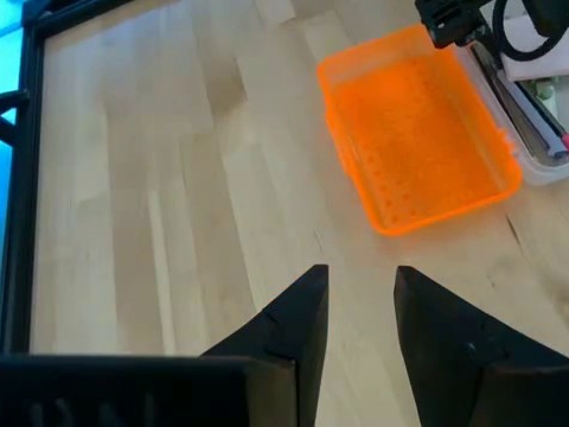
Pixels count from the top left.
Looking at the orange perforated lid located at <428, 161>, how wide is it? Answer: About 14.7 centimeters.
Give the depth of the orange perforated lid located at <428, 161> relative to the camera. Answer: Estimated at 37.1 centimeters.
